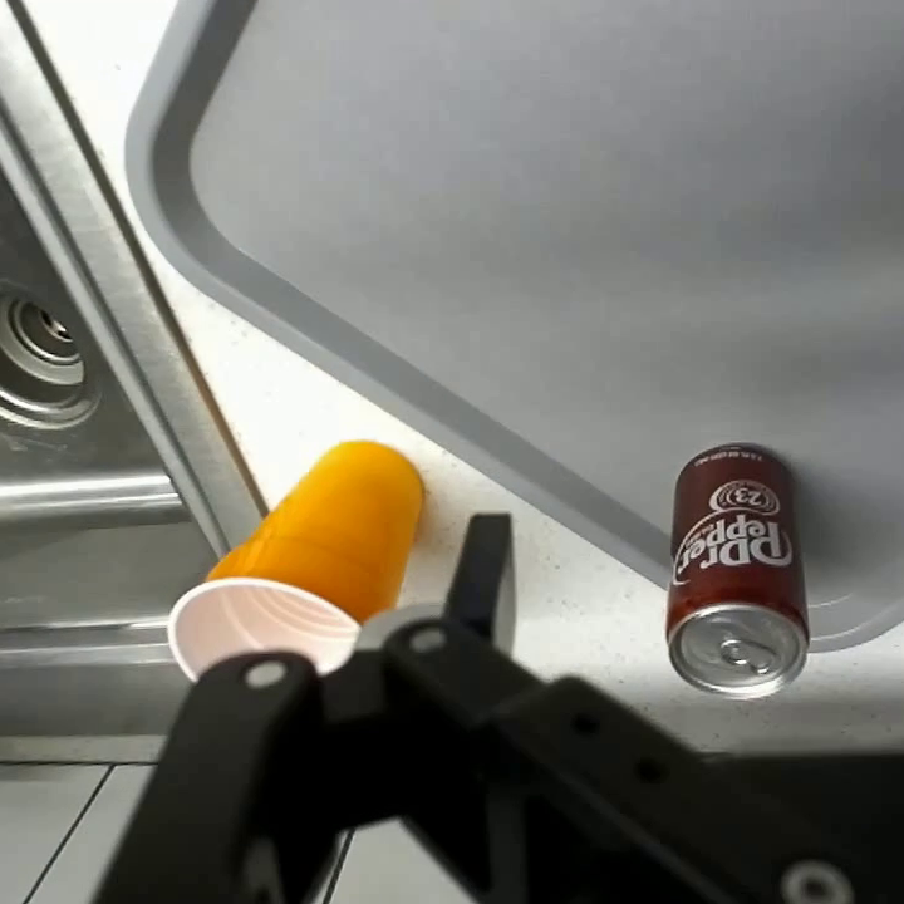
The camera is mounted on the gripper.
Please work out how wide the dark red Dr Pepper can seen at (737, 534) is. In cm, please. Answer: 5.3 centimetres.
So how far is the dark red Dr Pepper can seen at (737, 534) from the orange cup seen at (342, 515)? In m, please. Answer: 0.171 metres.
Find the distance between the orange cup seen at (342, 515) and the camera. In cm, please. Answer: 40.2 centimetres.
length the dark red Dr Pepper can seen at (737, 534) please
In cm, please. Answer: 11.4 centimetres.
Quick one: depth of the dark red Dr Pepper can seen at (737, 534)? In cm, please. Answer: 37.4 centimetres.
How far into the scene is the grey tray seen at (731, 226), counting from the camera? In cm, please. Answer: 36.7 centimetres.
